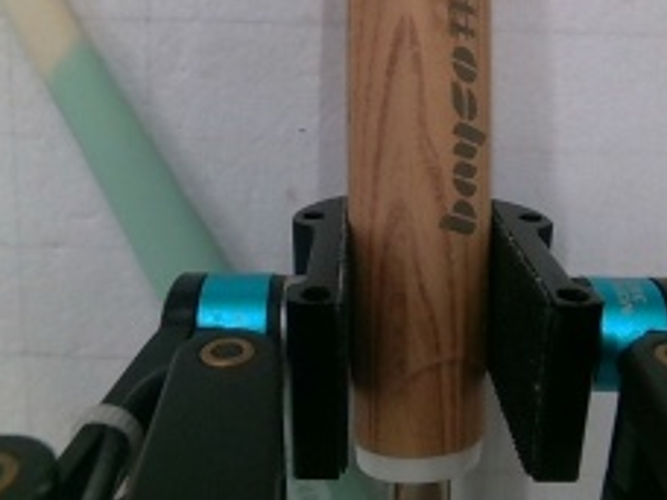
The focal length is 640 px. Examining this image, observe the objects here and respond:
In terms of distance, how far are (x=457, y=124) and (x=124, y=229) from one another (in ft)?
0.20

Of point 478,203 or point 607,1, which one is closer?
point 478,203

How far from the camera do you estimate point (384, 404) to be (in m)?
0.08

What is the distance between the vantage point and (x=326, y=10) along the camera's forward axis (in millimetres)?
104

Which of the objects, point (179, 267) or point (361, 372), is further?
point (179, 267)

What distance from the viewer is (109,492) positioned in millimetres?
60

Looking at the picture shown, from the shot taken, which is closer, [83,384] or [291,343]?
[291,343]

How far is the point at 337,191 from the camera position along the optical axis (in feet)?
0.36

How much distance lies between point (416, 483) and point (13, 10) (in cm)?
9.5

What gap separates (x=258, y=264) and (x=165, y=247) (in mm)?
16

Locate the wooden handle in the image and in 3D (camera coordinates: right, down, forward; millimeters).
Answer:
(422, 150), at (11, -12, 79)

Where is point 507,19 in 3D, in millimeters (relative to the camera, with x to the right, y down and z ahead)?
(29, -38, 103)

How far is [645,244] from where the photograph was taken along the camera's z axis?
0.11 metres

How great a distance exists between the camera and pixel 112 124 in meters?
0.10

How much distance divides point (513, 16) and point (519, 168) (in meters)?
0.03

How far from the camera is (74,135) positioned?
0.11 metres

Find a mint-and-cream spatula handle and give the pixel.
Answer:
[77, 109]

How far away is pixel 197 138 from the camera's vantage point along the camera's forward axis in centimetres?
10.9

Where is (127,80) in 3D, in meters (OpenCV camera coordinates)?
(-0.035, -0.029, 0.107)
